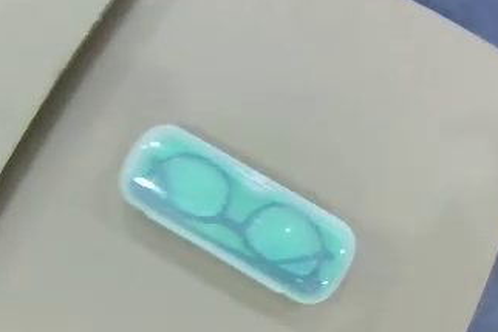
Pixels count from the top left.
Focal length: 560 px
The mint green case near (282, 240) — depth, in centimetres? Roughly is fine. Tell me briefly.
The mint green case near (282, 240) appears at a camera distance of 35 cm.

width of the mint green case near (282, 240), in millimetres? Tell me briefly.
The true width of the mint green case near (282, 240) is 62 mm.

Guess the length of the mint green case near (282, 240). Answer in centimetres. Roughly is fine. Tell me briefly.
Judging from the image, the mint green case near (282, 240) is about 16 cm long.

